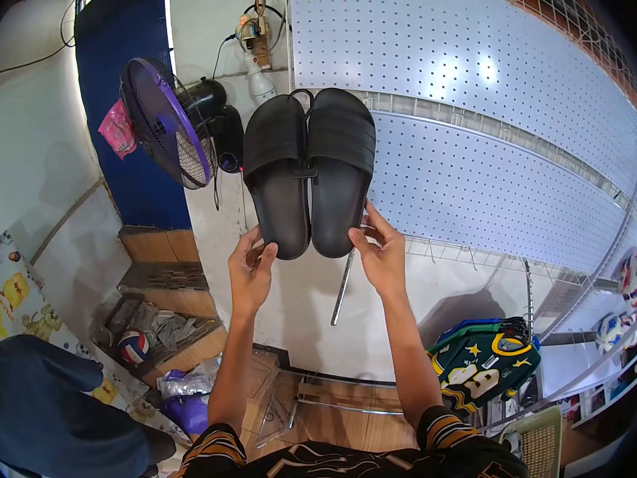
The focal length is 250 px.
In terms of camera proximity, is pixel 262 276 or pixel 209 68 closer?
pixel 262 276

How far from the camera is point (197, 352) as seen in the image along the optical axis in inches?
46.80

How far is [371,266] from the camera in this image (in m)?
0.358

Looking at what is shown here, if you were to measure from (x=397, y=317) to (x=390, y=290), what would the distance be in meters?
0.045

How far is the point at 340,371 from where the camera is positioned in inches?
53.00

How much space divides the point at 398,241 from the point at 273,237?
206 millimetres

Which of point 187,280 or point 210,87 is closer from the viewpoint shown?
point 210,87

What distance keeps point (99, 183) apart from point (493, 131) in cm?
178.2

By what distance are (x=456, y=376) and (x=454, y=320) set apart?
379 millimetres

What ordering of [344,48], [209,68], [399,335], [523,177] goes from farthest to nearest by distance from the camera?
[209,68]
[523,177]
[344,48]
[399,335]

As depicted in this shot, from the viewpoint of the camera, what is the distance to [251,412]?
3.435ft

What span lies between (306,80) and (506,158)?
1.587ft

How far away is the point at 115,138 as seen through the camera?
368 mm

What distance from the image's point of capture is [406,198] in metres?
0.562

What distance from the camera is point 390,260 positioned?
354 millimetres

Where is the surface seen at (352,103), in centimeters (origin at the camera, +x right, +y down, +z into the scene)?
(5.8, -22.0, 35.2)

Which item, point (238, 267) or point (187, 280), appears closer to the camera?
point (238, 267)

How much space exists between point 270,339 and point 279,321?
209 mm

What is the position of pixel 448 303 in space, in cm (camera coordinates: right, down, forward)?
(66.3, 32.0, 108.4)

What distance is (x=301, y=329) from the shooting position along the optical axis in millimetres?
1192

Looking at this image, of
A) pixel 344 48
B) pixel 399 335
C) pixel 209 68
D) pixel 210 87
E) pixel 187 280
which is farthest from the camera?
pixel 187 280

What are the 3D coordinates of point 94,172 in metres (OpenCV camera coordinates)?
(-1.375, -0.432, 0.992)

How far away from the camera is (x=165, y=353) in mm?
1076
